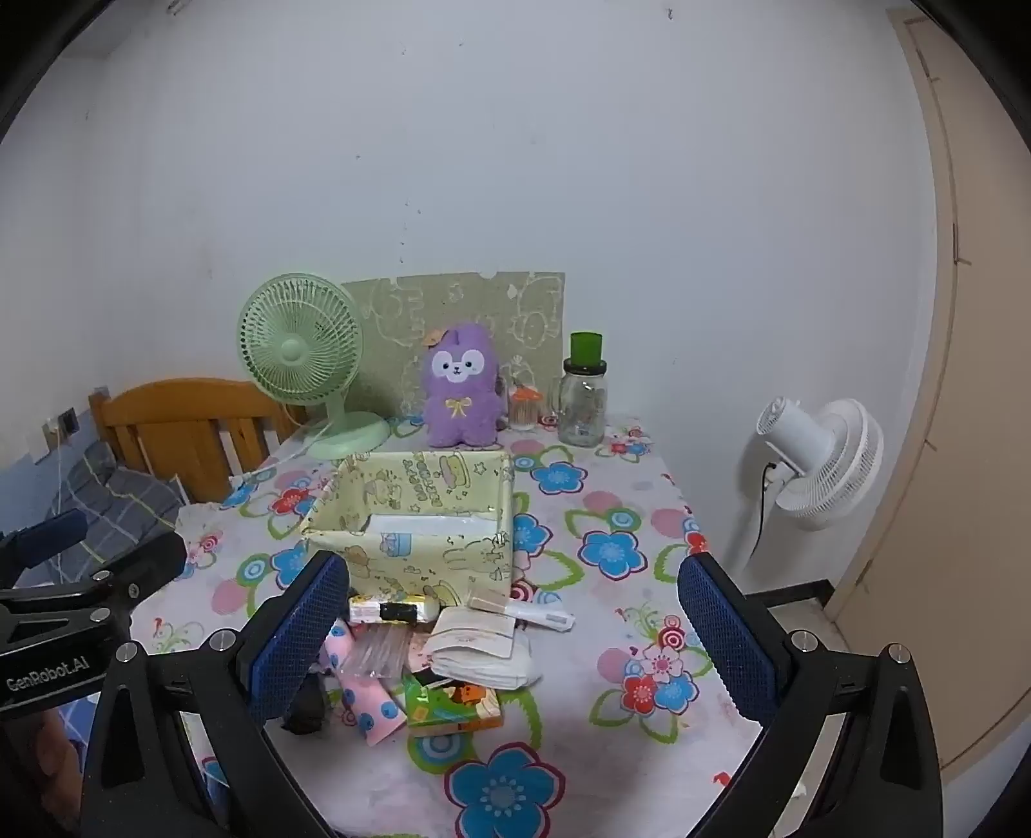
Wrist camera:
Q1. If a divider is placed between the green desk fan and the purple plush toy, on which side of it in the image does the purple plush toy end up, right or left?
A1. Right

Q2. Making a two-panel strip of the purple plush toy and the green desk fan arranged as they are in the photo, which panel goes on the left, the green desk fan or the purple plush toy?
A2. The green desk fan

